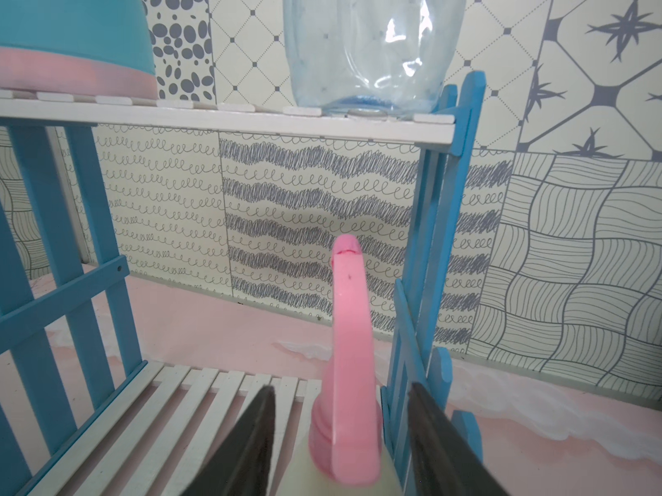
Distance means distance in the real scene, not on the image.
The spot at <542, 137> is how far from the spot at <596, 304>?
21.0 cm

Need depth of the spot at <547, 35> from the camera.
27.7 cm

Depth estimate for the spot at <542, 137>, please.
30.6 cm

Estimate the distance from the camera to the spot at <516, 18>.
28.1 cm

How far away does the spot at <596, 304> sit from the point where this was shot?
34.2 cm

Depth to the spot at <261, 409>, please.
8.2 cm

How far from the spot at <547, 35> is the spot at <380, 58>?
28.3 cm

